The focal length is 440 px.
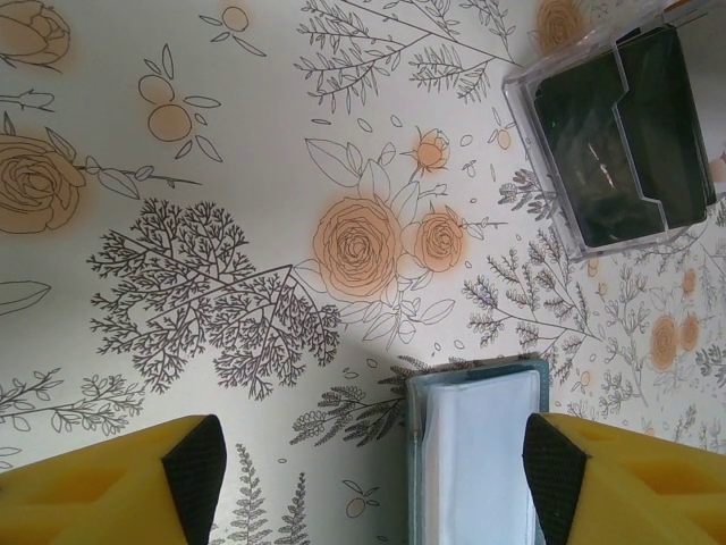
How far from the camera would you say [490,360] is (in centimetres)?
21.5

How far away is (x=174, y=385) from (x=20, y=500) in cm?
7.9

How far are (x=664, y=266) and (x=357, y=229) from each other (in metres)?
0.252

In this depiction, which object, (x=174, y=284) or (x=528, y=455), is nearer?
(x=528, y=455)

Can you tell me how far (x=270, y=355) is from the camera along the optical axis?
0.155 meters

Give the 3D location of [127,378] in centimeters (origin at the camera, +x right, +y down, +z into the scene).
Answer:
(-7.2, 3.2, 13.1)

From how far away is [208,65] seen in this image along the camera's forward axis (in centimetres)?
14.1

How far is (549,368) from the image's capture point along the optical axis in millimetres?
241

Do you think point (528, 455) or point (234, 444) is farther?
point (234, 444)

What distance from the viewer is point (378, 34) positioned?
0.175 m

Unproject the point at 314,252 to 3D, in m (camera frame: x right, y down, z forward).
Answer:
(-0.019, -0.008, 0.163)

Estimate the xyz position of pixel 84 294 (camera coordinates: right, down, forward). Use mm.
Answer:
(-81, 6, 125)

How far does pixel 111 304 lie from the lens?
0.129m

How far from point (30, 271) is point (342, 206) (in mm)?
99

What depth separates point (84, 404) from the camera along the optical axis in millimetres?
126

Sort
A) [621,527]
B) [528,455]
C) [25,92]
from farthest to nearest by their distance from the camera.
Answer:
[25,92], [528,455], [621,527]

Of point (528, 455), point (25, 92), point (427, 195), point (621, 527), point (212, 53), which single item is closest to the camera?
point (621, 527)

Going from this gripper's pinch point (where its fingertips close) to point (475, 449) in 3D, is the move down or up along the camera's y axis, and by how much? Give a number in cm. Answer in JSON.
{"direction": "down", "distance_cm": 4.6}

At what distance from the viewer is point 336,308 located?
0.169m

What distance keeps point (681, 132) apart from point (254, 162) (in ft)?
0.615

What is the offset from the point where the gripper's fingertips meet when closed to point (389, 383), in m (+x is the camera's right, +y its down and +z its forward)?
(0.008, 0.011, 0.090)

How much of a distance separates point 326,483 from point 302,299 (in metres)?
0.072

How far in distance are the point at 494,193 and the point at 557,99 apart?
55mm

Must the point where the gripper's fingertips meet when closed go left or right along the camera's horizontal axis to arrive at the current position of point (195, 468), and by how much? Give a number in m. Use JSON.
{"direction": "left", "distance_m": 0.033}

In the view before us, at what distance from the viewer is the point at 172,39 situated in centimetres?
13.5

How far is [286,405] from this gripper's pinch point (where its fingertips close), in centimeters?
7.4

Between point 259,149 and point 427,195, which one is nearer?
point 259,149
